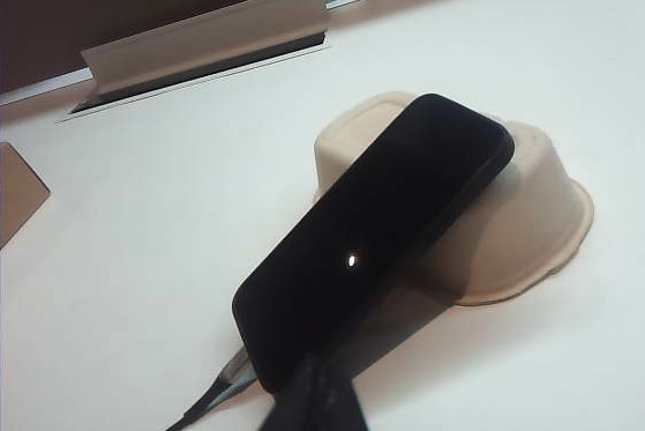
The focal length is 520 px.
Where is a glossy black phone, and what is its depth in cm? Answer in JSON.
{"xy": [433, 160], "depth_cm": 25.9}
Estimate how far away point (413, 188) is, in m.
0.255
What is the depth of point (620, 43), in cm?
44.4
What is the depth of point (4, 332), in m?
0.361
